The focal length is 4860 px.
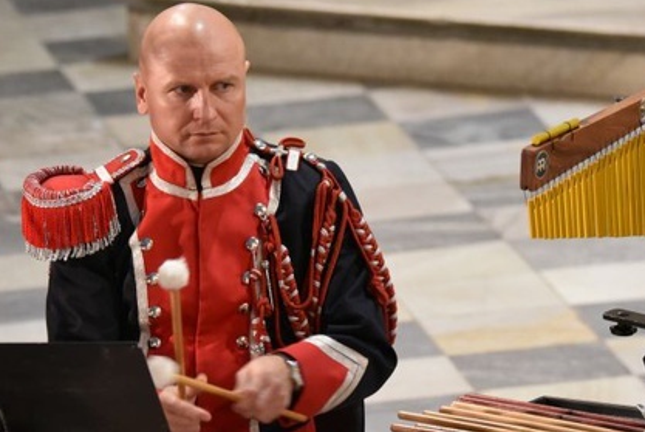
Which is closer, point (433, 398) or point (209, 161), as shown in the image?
point (209, 161)

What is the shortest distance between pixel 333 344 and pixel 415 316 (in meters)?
4.76

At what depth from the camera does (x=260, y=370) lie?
22.8 ft

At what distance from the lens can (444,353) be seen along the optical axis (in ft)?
37.6

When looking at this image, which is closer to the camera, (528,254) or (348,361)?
(348,361)

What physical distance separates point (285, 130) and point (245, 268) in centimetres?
743

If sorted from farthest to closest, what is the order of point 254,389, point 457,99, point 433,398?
point 457,99 → point 433,398 → point 254,389

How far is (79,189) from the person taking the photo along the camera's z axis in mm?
7205

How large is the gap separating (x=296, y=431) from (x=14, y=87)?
8.65 m

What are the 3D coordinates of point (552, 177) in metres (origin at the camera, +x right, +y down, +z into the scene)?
(0.33, -0.06, 6.98)

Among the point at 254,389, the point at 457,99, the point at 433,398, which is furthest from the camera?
the point at 457,99

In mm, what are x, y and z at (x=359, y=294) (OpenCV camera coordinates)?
(57, 120, 7402)

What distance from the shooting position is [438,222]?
13182mm

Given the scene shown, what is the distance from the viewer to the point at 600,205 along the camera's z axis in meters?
7.13

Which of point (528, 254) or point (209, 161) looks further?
point (528, 254)

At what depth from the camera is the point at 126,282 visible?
7.39 metres

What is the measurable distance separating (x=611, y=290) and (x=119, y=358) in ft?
20.5

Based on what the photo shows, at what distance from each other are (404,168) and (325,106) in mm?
1274

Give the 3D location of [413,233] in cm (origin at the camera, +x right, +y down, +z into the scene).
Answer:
(24, 5, 1303)

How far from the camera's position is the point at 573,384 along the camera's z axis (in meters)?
11.0

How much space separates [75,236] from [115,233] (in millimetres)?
114

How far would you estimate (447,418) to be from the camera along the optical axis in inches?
275

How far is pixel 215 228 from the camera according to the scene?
7346 millimetres
